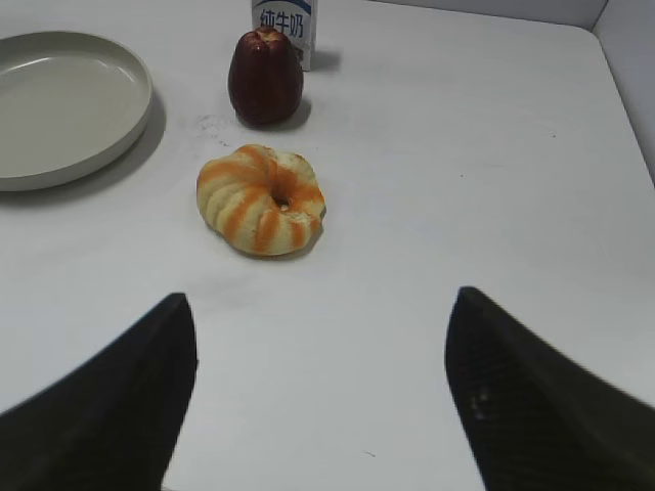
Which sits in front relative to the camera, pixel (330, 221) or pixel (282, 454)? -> Pixel (282, 454).
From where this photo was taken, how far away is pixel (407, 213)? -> Roughly 41.8 centimeters.
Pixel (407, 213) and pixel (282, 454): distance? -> Roughly 20.9 centimeters.
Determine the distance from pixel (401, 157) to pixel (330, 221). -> Roughly 9.9 centimeters.
